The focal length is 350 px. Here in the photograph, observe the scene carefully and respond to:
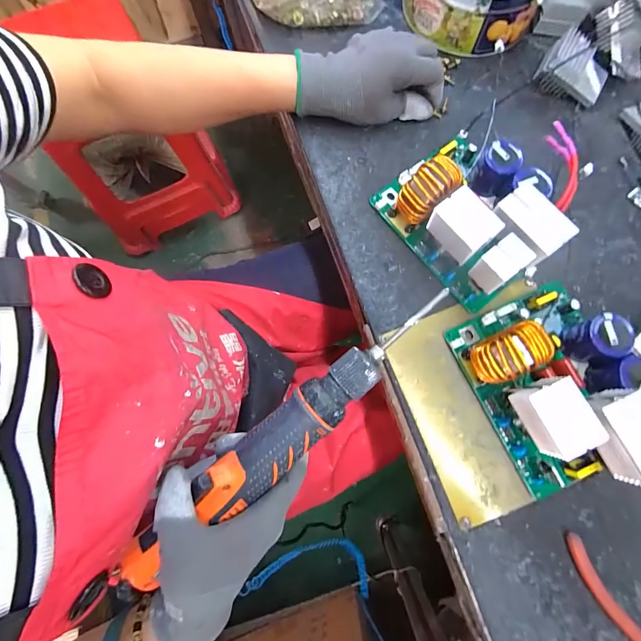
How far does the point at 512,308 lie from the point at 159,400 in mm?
293

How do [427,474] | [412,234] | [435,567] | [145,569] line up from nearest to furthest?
[145,569], [427,474], [412,234], [435,567]

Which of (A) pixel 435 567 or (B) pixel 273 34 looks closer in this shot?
(B) pixel 273 34

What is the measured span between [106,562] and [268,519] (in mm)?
95

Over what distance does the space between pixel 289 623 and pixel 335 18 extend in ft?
3.66

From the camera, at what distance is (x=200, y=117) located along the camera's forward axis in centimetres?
35.1

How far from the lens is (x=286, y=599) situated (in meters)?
0.95

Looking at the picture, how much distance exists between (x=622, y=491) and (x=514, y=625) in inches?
5.40

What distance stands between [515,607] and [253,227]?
1151 mm

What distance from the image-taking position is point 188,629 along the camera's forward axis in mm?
241

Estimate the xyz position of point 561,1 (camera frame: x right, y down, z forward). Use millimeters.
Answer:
(262, -347, 360)

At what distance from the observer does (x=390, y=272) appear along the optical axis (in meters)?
0.33

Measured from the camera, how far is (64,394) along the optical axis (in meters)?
0.20

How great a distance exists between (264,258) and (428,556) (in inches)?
34.64

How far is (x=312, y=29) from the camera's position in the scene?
1.314ft

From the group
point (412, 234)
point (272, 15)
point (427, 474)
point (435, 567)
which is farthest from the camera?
point (435, 567)

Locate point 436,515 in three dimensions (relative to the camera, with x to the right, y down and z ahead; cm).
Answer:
(9.8, 16.2, 29.4)

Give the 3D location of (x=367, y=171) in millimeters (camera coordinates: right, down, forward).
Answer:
(50, -155, 356)

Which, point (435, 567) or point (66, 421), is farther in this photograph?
point (435, 567)

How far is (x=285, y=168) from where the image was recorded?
1.27 meters

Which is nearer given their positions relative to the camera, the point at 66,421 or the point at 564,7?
the point at 66,421

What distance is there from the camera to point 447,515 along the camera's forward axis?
0.29 m

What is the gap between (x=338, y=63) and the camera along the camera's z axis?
1.070 ft
